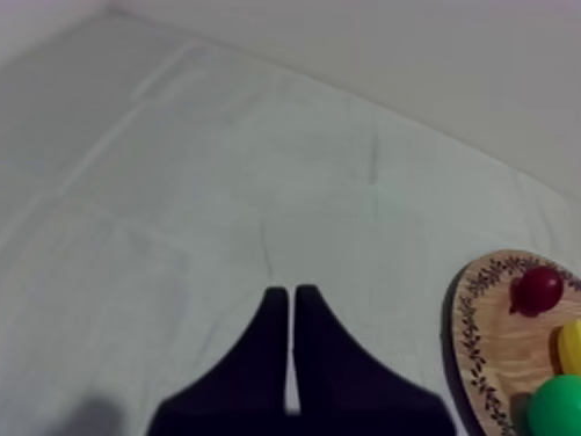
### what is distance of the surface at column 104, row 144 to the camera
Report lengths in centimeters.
44 centimeters

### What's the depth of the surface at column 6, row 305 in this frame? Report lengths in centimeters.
28 centimeters

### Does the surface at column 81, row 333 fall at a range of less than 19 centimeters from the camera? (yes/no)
No

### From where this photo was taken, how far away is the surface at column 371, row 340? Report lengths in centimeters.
35 centimeters

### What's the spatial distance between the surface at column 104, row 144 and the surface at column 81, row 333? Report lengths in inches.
9 inches

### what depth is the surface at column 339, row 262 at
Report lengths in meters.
0.41 meters

